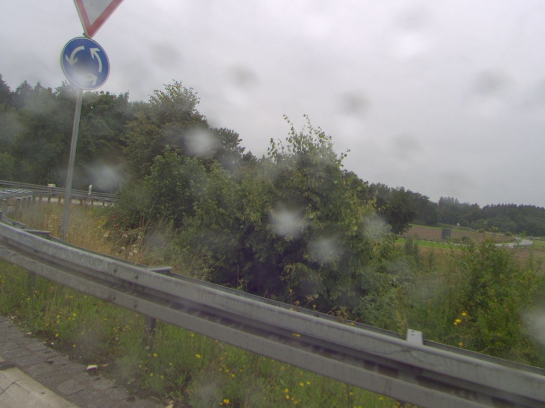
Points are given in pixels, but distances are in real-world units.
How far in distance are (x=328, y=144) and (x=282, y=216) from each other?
2.03m

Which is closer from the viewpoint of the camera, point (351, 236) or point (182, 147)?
point (351, 236)

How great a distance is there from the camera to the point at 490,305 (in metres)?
5.29

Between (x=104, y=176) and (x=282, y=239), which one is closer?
(x=282, y=239)

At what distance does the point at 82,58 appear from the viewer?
5.25 m

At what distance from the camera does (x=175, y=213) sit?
12871 millimetres

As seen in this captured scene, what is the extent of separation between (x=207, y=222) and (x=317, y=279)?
2.75 m

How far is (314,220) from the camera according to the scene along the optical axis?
734 centimetres

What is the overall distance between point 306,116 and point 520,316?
4941 mm

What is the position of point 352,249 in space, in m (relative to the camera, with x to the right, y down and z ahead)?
(1.39, 0.77, 7.56)

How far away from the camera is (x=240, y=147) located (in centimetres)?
6632

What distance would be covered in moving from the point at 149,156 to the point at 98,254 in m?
13.2

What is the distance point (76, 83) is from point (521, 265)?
5.95 metres

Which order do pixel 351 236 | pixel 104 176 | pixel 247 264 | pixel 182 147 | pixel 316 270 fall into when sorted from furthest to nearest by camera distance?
pixel 104 176
pixel 182 147
pixel 247 264
pixel 316 270
pixel 351 236

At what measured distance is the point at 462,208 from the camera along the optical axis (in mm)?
5676

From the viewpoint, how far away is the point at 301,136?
25.8 ft

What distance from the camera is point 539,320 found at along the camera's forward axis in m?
5.23

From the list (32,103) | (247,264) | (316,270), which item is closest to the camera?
(316,270)

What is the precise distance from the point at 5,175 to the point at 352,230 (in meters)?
43.0

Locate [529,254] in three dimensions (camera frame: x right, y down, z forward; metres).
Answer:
(3.09, 0.58, 5.21)

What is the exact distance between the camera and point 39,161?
43734mm

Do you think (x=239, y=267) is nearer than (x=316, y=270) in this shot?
No

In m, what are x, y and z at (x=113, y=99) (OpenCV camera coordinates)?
(-2.04, -1.29, 5.56)
